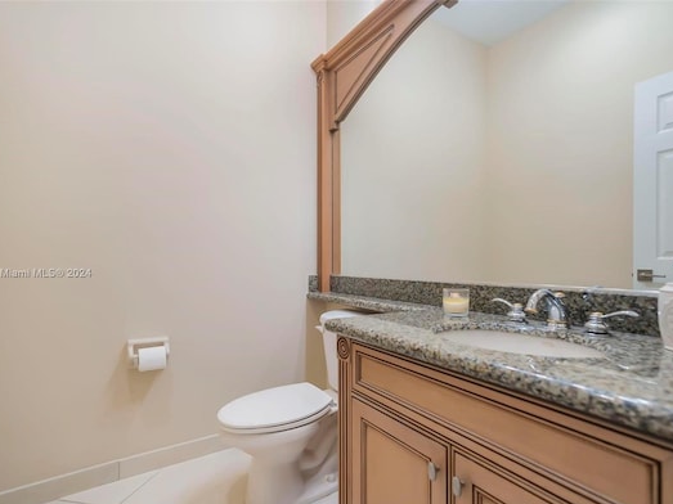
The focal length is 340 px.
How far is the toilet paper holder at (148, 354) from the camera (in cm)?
159.5
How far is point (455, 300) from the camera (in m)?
1.13
